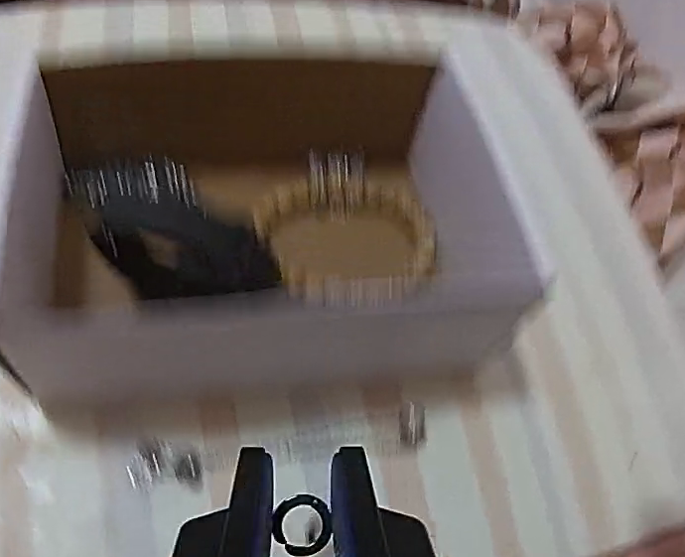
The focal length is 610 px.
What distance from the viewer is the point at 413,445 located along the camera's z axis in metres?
0.230

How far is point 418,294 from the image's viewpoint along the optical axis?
0.598 ft

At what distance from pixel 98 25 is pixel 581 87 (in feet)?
1.960

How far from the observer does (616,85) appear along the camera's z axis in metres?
0.716

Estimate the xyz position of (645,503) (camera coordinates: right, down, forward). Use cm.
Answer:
(13.7, 9.8, 23.4)

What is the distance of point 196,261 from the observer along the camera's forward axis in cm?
20.2

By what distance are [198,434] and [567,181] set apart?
0.241 m

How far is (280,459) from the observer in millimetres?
217

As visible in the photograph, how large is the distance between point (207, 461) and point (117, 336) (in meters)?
0.070

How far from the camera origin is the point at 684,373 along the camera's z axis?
0.275 meters

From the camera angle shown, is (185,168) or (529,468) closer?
(529,468)

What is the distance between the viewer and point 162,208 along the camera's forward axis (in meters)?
0.200

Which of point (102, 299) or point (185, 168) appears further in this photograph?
point (185, 168)

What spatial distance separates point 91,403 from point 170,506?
0.049 metres

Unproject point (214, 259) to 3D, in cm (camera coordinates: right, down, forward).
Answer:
(-4.2, -0.6, 20.0)

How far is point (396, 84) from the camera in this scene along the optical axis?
0.856 feet

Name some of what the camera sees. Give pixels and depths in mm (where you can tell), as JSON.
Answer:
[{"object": "small black ring", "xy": [299, 523]}, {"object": "gold beaded bracelet", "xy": [348, 238]}, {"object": "open white box", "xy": [264, 328], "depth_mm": 178}, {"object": "black band", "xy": [185, 253]}]

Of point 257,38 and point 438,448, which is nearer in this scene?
point 438,448
